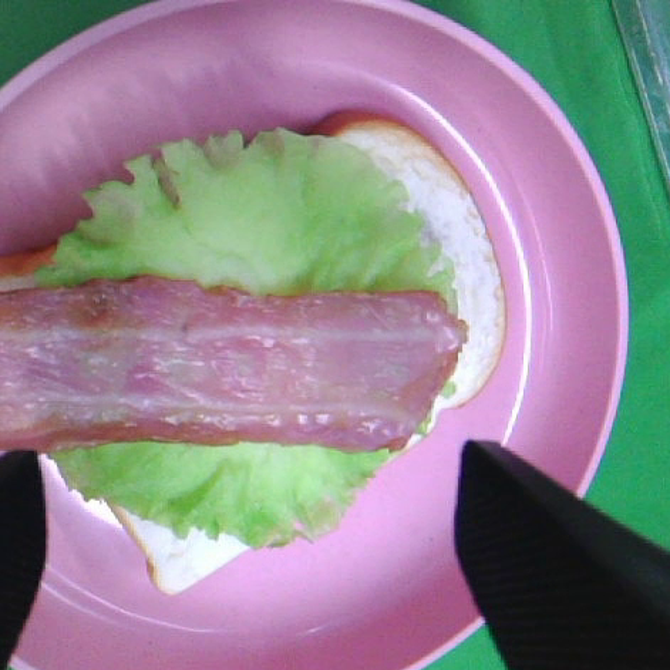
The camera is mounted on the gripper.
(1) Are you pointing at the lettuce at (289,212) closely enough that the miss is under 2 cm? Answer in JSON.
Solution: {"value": false}
